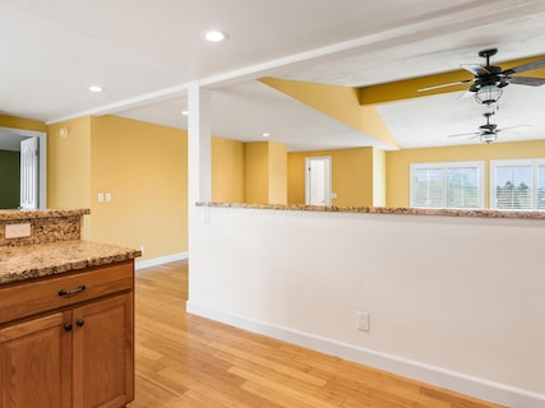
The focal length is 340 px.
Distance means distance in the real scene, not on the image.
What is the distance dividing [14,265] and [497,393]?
2580 mm

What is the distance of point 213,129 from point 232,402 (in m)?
4.41

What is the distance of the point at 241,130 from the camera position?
566cm

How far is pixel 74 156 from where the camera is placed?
178 inches

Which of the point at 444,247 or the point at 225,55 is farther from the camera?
the point at 225,55

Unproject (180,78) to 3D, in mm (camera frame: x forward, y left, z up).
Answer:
(3153, 905, 1226)

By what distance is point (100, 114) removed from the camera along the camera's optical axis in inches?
170

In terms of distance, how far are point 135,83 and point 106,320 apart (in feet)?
8.37

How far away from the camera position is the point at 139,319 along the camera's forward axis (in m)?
3.09

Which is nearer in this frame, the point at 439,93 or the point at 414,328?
the point at 414,328

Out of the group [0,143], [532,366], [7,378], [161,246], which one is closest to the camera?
[7,378]

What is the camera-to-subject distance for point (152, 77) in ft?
10.2

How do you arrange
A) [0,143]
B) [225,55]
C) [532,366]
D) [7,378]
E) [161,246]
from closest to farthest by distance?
[7,378], [532,366], [225,55], [161,246], [0,143]

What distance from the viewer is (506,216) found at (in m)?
2.01

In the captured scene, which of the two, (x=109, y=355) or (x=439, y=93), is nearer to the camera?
(x=109, y=355)

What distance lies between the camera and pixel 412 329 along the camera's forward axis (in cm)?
229

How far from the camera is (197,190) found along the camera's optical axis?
3.24 meters

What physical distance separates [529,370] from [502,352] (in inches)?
5.3

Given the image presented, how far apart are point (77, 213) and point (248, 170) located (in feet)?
17.4

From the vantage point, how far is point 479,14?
2072mm

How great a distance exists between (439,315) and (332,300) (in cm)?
70

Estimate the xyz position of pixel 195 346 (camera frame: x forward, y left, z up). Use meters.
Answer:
(2.62, 0.61, -1.11)

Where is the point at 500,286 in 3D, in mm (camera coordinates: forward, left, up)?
(2037, -1273, -459)
